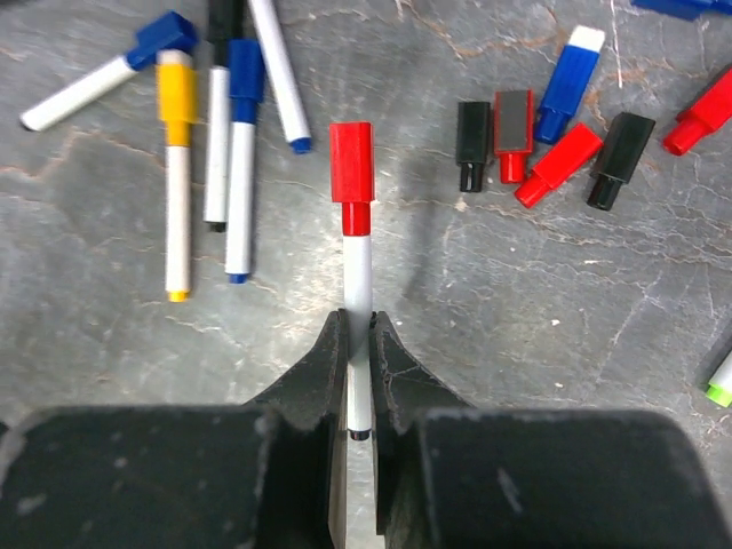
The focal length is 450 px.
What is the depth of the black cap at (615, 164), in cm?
15.0
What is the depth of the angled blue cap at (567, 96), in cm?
15.8
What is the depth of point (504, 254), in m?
0.18
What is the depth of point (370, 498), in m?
0.20
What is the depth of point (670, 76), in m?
0.16
